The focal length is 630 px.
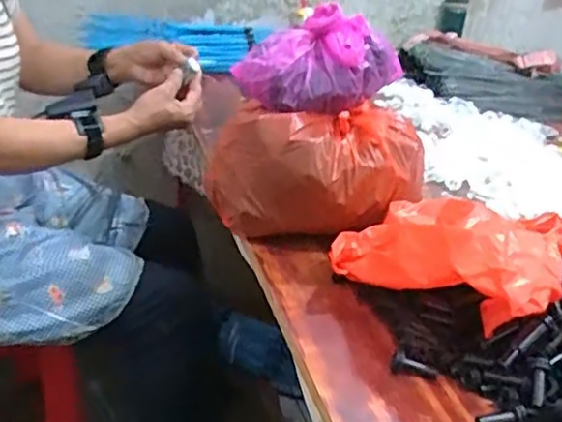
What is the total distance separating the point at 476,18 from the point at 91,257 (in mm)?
1216

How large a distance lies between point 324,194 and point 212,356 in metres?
0.954

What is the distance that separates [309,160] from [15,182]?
55.0 centimetres

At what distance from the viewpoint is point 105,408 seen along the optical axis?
1.361m

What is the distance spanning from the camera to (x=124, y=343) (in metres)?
1.434

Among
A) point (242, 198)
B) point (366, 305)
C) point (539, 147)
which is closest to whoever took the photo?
point (366, 305)

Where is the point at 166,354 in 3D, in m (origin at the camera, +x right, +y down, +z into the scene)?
(-0.265, 0.333, 1.474)

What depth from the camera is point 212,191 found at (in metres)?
0.727

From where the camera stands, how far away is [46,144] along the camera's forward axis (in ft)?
2.753

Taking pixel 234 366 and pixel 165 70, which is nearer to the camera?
pixel 165 70

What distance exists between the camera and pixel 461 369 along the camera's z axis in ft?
1.777

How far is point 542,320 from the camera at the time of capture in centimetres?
54.4

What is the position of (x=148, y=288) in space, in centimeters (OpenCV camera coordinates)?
(-20.8, 12.2, 99.2)

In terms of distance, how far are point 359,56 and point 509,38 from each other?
3.956 feet

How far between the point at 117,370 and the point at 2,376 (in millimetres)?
252

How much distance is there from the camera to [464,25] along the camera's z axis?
5.421 feet

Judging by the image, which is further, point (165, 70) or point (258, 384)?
point (258, 384)

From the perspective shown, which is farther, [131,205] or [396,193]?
[131,205]

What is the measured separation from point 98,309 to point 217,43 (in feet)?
2.250

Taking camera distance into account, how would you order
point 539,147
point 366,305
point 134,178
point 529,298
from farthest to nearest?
point 134,178, point 539,147, point 366,305, point 529,298

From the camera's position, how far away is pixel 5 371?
1239 mm

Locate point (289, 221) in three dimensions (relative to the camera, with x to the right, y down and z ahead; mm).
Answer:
(9, 11, 693)

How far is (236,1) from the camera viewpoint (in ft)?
4.985
